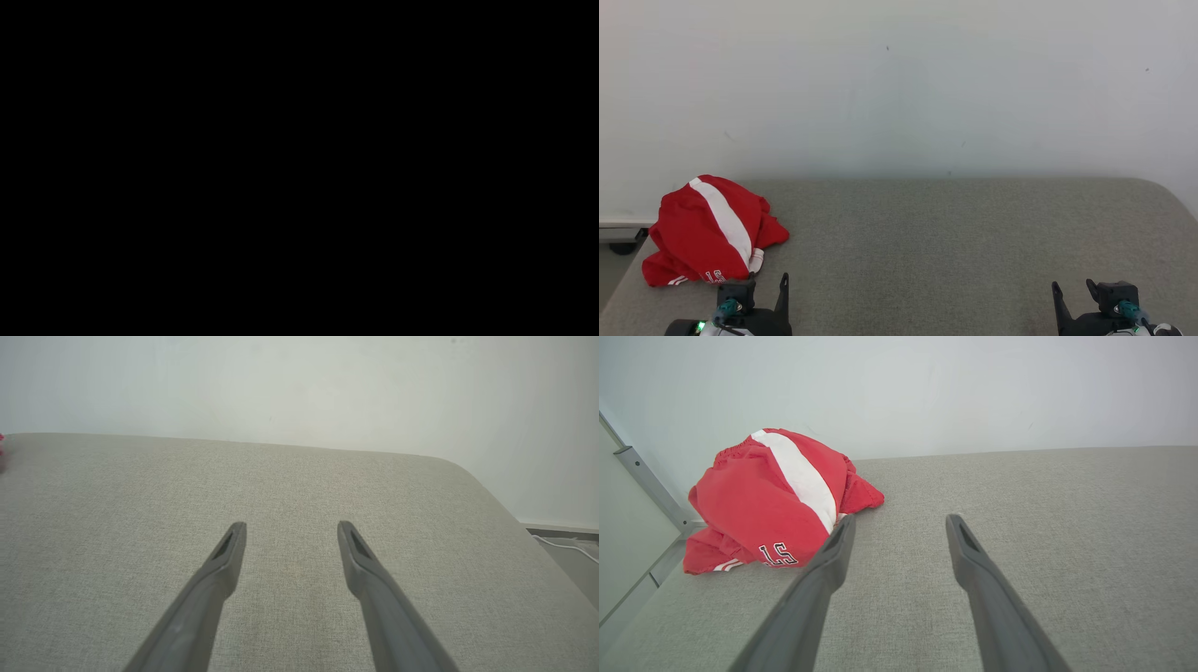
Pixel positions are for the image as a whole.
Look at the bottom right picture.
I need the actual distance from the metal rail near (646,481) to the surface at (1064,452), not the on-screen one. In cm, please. 107.5 cm
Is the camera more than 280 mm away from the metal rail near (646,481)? yes
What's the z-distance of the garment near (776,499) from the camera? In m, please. 0.226 m
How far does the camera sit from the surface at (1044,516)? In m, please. 0.272 m
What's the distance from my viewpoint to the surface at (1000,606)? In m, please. 0.065 m
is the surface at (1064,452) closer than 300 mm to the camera no
